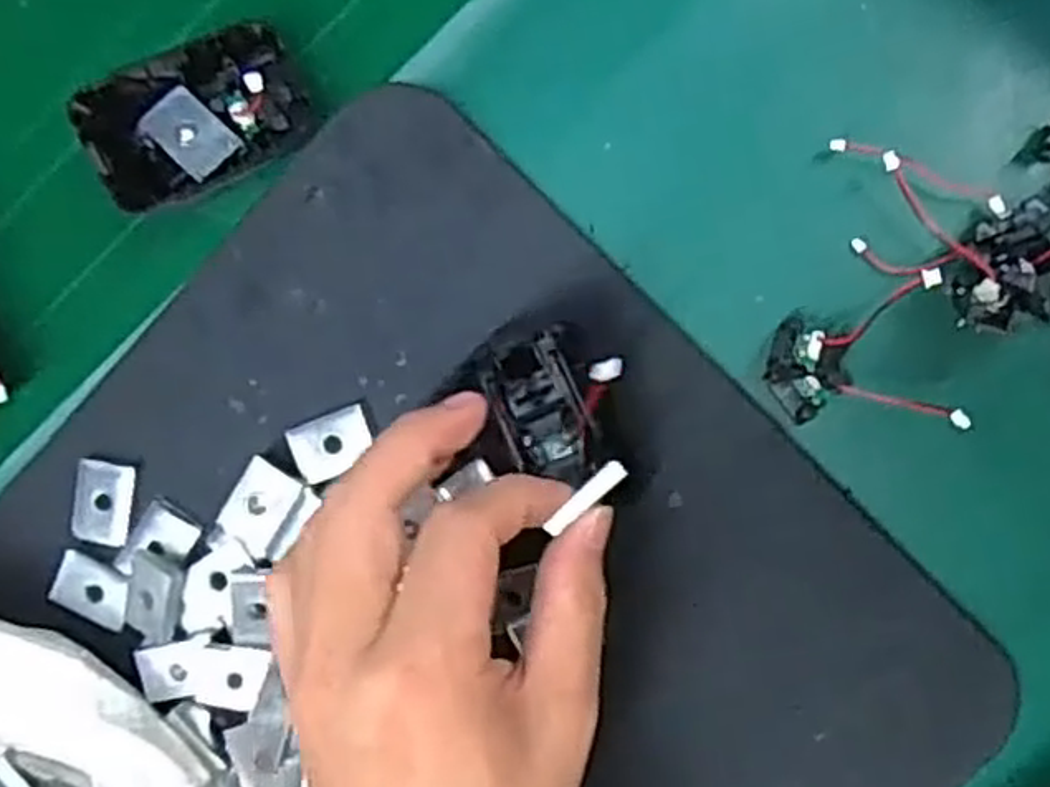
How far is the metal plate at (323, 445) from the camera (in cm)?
35.5
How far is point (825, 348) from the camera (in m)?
0.329
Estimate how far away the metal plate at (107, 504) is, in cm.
36.7
